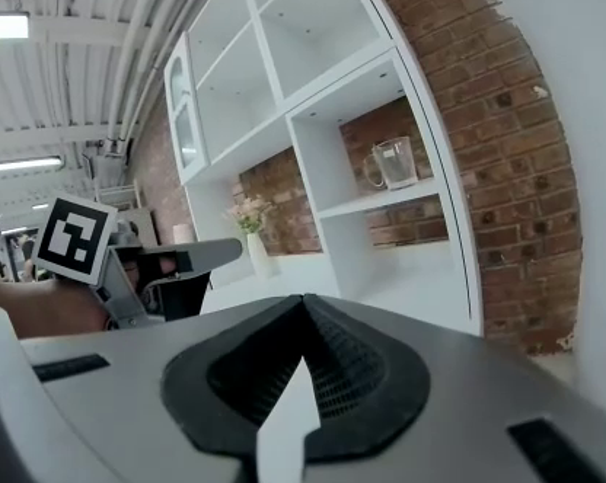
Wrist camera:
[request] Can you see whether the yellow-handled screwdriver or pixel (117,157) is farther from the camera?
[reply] not in frame
